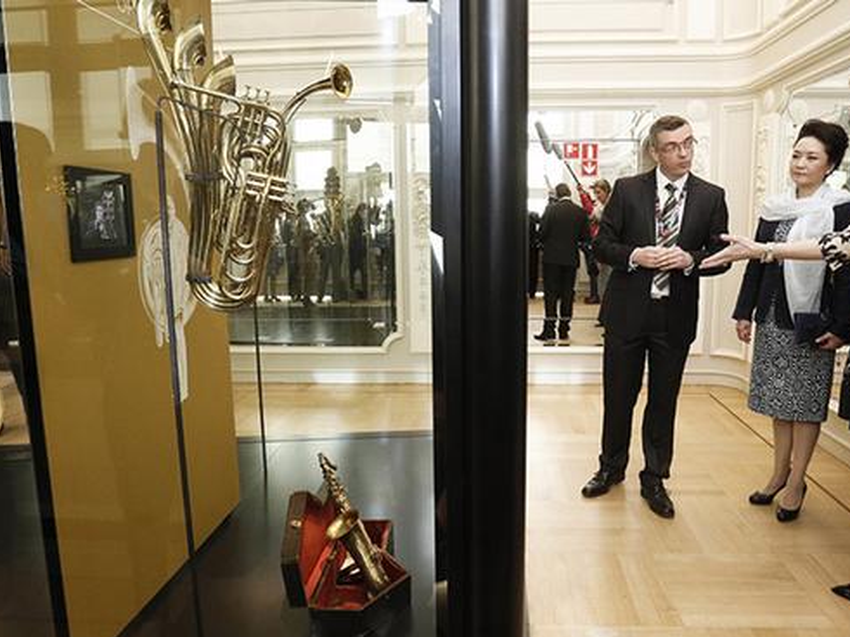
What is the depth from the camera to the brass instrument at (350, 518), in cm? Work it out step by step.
Opposite edges: (317, 456), (385, 588)
Actual size across the line of sight ≈ 28.9 cm
Size in the image = sqrt((385 - 317)^2 + (588 - 456)^2) = 148 px
Focal length ≈ 720 px
Distance = focal length * actual size / size in the image = 720 * 28.9 / 148 = 140.6 cm
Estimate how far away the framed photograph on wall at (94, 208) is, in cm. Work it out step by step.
Opposite edges: (98, 169), (98, 261)
Actual size across the line of sight ≈ 17.7 cm
Size in the image = 261 - 169 = 92 px
Distance = focal length * actual size / size in the image = 720 * 17.7 / 92 = 138.5 cm
